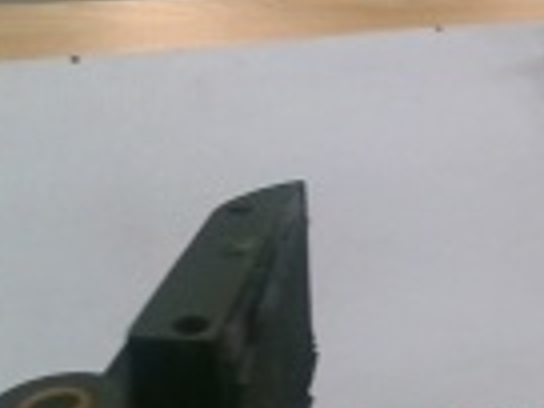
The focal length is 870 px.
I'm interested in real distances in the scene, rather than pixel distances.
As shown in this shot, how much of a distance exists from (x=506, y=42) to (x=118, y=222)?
26.4 centimetres

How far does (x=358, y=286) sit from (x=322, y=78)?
0.509 ft

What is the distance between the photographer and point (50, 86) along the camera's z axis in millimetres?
426

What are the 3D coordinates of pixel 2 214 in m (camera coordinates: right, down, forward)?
(-0.099, 0.004, 0.351)

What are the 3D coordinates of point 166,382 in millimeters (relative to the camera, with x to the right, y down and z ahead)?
(-9, 15, 75)

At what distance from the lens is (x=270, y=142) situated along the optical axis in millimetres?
401

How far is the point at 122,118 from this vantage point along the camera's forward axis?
16.11 inches

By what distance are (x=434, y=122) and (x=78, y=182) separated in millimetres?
167

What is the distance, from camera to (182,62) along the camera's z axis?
45.2cm

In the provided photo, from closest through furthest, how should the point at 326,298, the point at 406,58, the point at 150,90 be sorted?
the point at 326,298 < the point at 150,90 < the point at 406,58

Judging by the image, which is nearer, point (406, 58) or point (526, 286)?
point (526, 286)

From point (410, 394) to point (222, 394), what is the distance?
0.223 m

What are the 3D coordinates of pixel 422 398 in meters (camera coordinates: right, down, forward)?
(0.050, 0.065, 0.285)

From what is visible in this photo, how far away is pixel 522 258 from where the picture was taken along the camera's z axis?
344mm

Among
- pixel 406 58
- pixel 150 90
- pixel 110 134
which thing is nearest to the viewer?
pixel 110 134

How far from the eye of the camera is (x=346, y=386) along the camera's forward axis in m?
0.288

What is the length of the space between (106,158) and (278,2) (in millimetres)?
220

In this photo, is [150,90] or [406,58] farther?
[406,58]

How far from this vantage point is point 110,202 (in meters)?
0.360

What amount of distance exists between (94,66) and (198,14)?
0.113 metres

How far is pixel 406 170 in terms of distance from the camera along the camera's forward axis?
38.8 cm

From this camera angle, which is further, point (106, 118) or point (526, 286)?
point (106, 118)

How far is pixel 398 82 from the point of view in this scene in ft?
1.474
